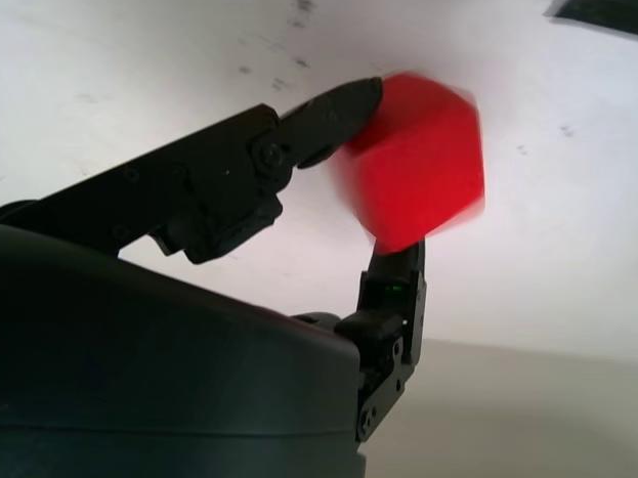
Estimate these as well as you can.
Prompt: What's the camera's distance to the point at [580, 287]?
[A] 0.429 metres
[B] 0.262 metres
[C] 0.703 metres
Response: A

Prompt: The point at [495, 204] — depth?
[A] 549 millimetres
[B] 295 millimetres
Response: B

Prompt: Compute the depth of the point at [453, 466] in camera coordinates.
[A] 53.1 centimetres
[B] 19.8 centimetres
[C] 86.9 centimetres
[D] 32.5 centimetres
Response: C

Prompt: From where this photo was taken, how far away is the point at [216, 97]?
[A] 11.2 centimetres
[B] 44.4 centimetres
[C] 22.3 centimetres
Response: C

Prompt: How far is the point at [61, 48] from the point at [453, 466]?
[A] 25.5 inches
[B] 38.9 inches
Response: B

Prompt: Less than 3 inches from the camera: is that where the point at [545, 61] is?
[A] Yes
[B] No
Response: B

